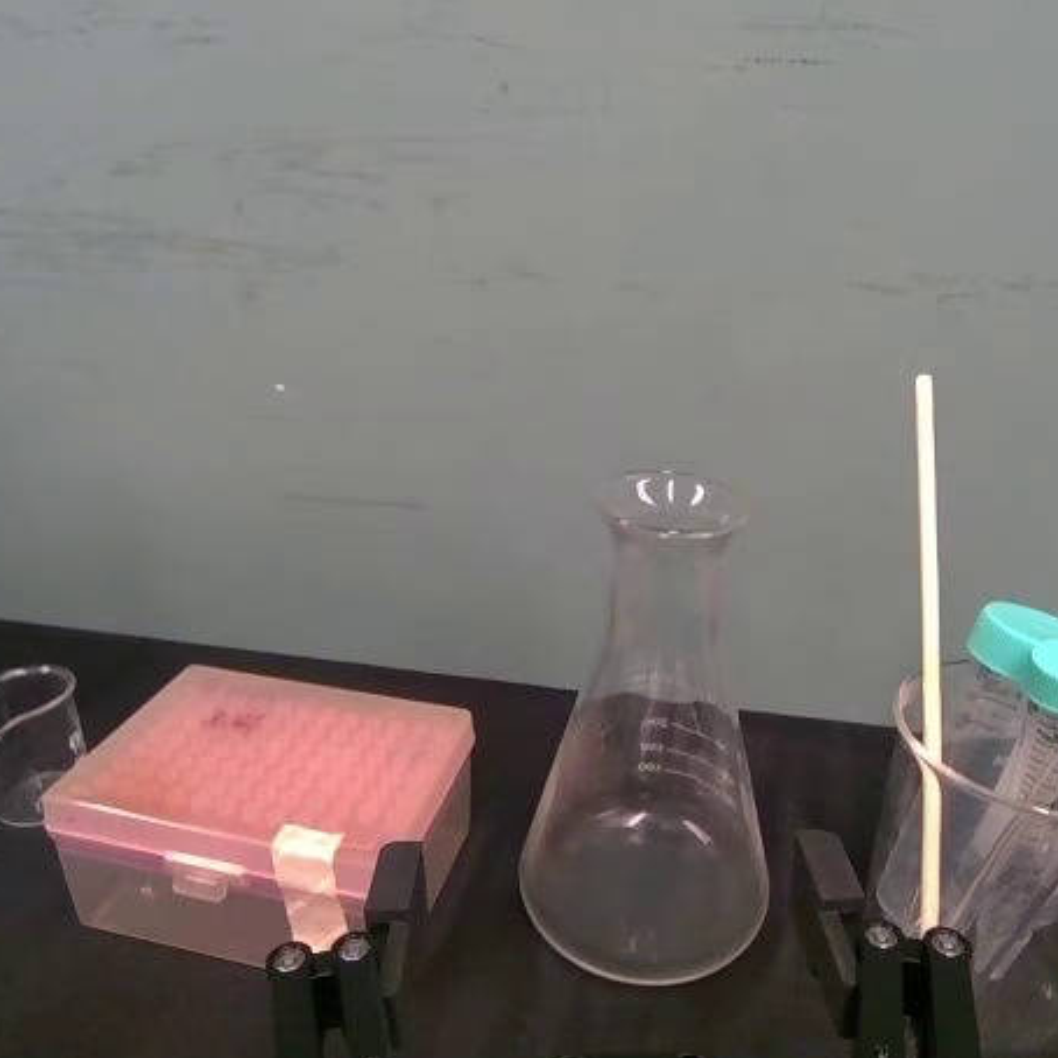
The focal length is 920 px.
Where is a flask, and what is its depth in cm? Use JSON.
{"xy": [646, 746], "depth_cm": 26.7}
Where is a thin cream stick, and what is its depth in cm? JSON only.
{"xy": [930, 625], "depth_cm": 27.1}
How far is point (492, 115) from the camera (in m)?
0.57
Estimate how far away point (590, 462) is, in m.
0.65
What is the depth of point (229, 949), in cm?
28.1
